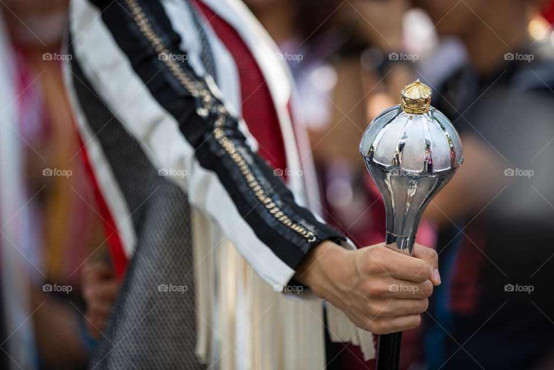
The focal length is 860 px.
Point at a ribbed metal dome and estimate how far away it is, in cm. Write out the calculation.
Pixel: (409, 165)
Edge pixels: (400, 249), (416, 114)
Size in the image = √((416 - 400)² + (249 - 114)²) = 136 px
Actual size ≈ 12.2 cm
Depth = focal length · actual size / size in the image = 860 · 12.2 / 136 = 77.1 cm
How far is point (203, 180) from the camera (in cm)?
99.7
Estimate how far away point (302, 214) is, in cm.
93.8
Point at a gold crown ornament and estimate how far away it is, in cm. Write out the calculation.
Pixel: (415, 97)
Edge pixels: (408, 113), (422, 83)
Size in the image = √((422 - 408)² + (113 - 83)²) = 33 px
Actual size ≈ 3.0 cm
Depth = focal length · actual size / size in the image = 860 · 3.0 / 33 = 78.2 cm
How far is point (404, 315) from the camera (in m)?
0.839
